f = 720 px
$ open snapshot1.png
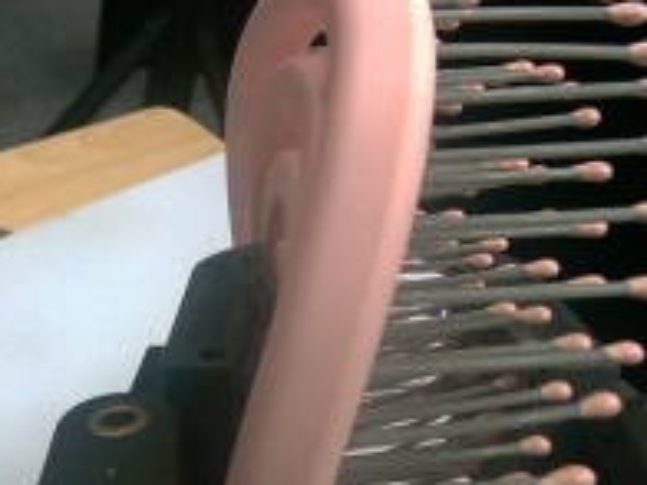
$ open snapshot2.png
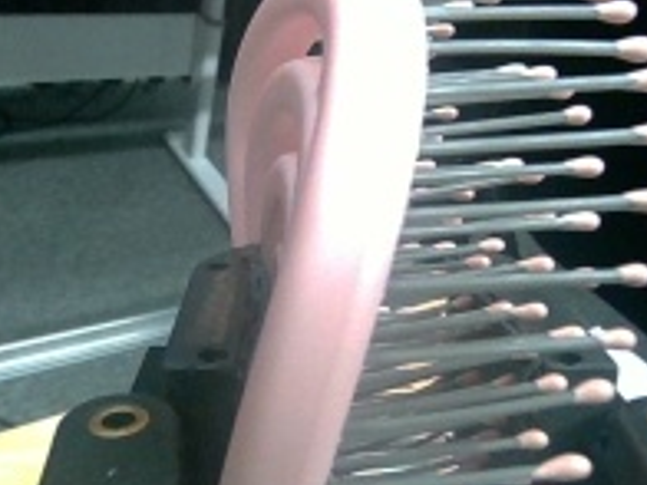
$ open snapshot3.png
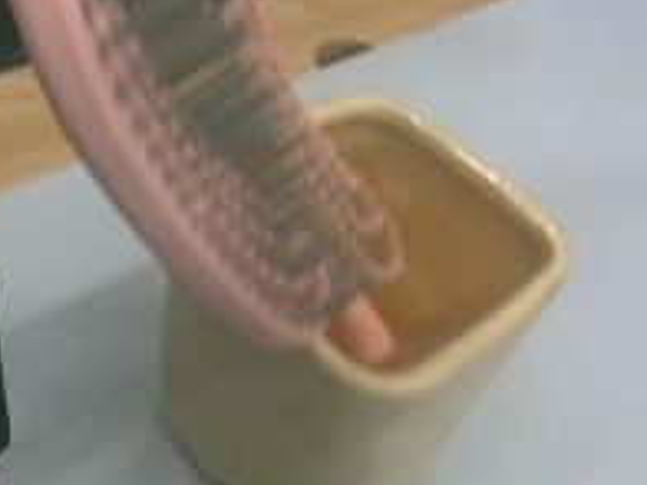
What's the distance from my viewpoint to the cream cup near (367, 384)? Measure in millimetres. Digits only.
146
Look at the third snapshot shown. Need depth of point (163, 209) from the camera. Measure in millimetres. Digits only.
93
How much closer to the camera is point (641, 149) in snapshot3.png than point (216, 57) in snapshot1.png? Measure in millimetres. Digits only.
1099
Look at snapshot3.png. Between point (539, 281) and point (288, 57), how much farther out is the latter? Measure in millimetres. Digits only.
265
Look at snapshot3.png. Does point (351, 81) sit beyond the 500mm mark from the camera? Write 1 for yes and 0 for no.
0
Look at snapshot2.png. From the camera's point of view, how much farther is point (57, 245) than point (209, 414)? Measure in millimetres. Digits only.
1406
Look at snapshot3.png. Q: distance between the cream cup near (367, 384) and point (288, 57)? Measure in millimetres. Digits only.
328
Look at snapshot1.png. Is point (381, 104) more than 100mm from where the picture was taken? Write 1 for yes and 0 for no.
0
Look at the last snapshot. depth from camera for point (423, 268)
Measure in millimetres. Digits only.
229
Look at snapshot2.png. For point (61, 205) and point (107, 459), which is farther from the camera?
point (61, 205)
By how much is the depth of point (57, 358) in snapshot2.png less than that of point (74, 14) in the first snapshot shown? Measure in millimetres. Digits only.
711
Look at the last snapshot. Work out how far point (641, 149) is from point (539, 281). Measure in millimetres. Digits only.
283
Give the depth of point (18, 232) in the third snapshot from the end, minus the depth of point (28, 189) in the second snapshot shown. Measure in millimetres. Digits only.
-1148
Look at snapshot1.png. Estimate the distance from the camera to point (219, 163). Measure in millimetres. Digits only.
578
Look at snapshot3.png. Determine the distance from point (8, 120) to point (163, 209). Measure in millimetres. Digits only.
300
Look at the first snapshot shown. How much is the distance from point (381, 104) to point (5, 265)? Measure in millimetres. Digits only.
414
